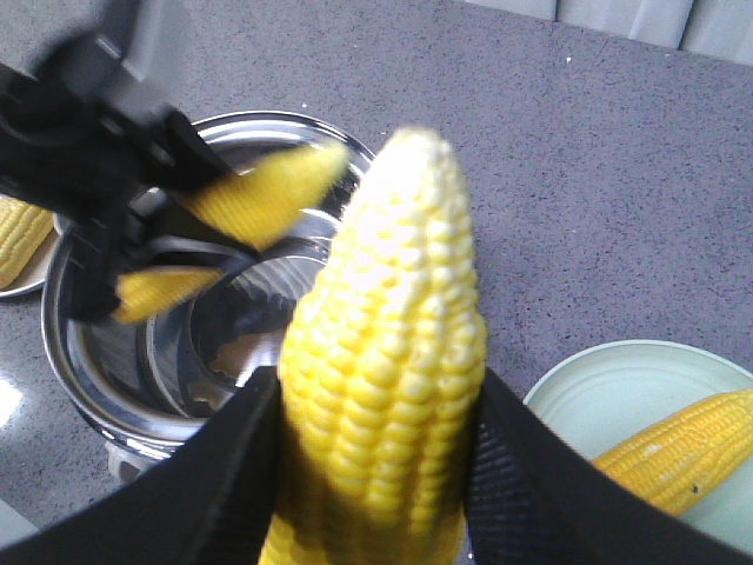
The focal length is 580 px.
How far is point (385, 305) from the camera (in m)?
0.096
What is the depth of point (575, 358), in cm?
40.2
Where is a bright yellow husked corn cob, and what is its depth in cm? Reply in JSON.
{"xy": [385, 341], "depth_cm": 9.5}
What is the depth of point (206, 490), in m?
0.073
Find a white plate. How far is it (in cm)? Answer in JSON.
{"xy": [613, 389], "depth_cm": 40.6}
